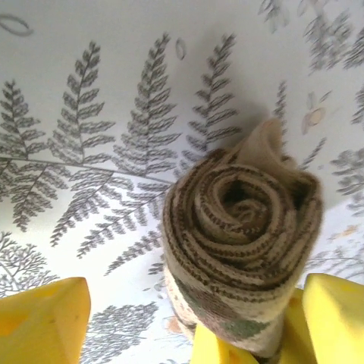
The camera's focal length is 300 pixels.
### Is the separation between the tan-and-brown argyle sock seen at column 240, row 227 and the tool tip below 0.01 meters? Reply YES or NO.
NO.

